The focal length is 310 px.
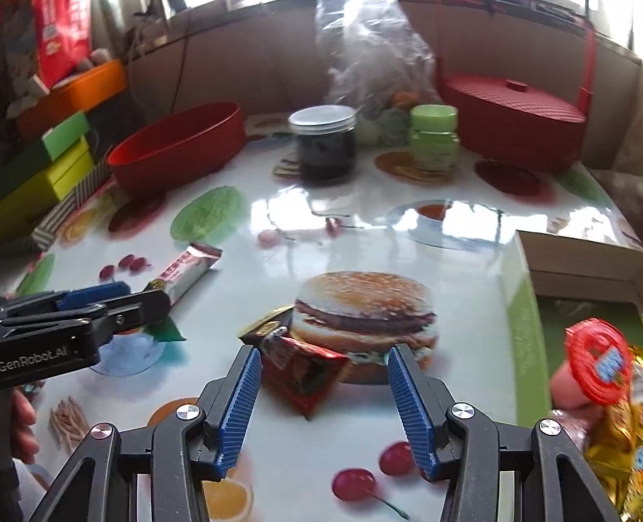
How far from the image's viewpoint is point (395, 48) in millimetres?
306

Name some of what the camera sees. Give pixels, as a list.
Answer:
- red-lidded cup (597, 362)

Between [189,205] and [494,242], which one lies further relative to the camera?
[189,205]

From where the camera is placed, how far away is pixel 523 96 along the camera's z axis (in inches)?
11.23

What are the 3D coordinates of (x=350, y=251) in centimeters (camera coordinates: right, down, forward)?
(2.1, -0.7, 22.9)

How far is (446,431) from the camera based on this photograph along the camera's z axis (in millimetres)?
67

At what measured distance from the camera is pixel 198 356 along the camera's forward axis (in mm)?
178

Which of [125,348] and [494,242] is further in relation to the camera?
[494,242]

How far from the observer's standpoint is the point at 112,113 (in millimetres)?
494

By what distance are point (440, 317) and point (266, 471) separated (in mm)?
134

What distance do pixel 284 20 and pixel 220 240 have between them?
440mm

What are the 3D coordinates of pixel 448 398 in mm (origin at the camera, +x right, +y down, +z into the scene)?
(38, 41, 80)

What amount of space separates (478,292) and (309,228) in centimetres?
14.2

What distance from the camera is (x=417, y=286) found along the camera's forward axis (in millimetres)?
197

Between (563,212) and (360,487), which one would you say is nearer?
(360,487)

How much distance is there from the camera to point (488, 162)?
1.023 feet

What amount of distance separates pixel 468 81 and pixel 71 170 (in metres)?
0.640

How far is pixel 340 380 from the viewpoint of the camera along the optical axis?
0.508 feet
